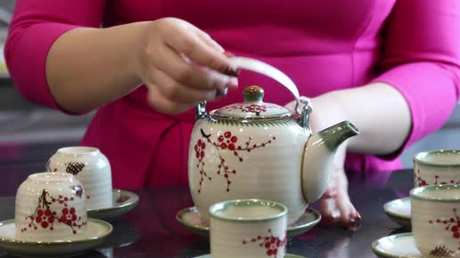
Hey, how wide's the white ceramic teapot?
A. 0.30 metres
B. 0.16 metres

B

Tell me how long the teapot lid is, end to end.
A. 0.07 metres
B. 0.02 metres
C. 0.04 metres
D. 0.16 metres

A

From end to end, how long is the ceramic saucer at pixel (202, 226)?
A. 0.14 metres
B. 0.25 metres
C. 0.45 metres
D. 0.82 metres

A

